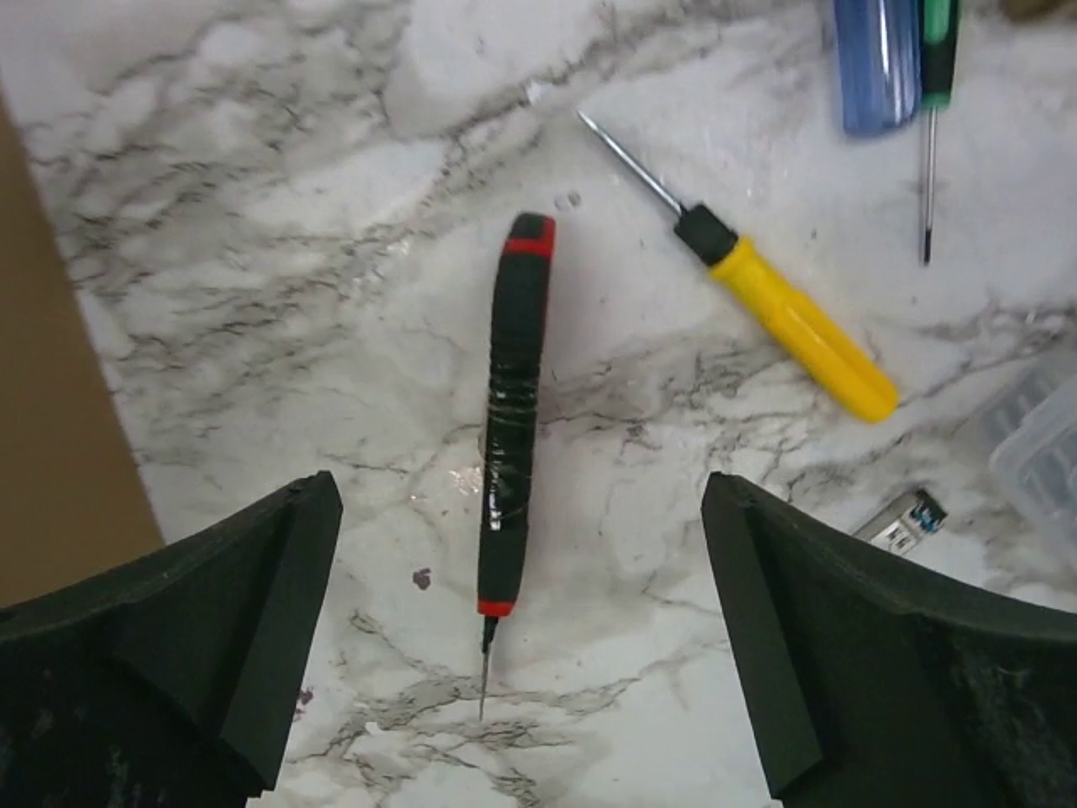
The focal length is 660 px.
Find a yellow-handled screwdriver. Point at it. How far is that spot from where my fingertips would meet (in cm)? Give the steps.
Where the fingertips would meet: at (517, 495), depth ≈ 14.9 cm
Yellow-handled screwdriver: at (786, 312), depth ≈ 21.9 cm
Forward = object depth − fingertip depth = 21.9 − 14.9 = 7.0 cm
Right of the fingertips ≈ 8.7 cm
Down from the fingertips ≈ -5.2 cm
Straight-line distance = √(forward² + right² + down²) = √(7.0² + 8.7² + (-5.2)²) = 12.3 cm
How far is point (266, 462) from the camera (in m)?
0.259
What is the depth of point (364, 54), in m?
0.223
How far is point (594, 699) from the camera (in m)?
0.275
